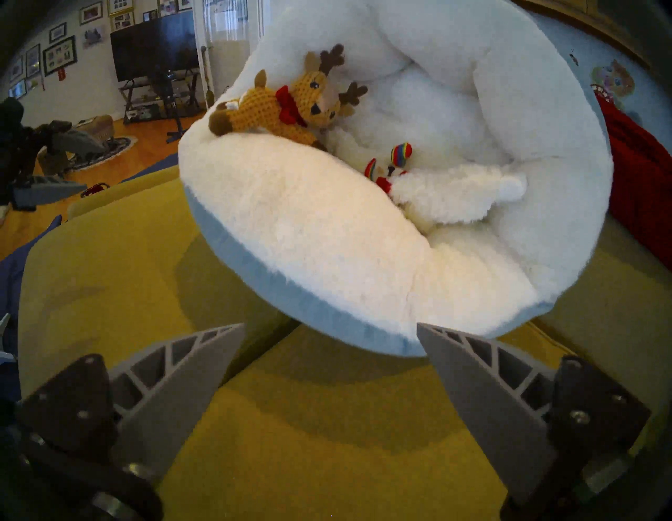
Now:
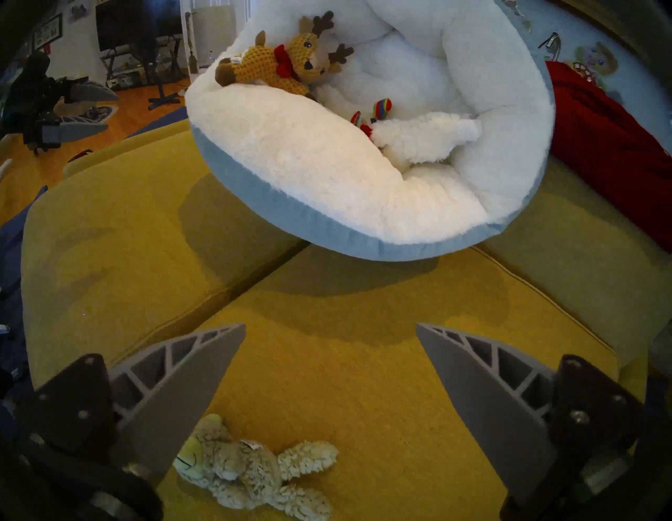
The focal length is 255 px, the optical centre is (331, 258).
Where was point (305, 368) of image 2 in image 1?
[310, 480]
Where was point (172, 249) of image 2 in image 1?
[164, 315]
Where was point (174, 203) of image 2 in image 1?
[171, 259]
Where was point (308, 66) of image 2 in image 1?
[315, 111]
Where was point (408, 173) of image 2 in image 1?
[436, 236]
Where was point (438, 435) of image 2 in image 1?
out of view
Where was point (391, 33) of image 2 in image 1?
[409, 67]
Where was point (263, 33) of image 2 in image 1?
[263, 73]
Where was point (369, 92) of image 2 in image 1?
[386, 135]
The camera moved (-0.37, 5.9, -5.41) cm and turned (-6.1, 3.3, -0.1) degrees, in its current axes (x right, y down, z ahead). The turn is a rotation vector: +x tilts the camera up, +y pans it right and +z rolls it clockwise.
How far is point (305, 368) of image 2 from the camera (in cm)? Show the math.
Match in image 1: (310, 480)
Lens distortion: too large to triangulate
Depth: about 28.4 cm
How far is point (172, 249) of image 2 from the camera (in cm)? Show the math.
Match in image 1: (164, 315)
Lens distortion: too large to triangulate
Depth: about 38.1 cm
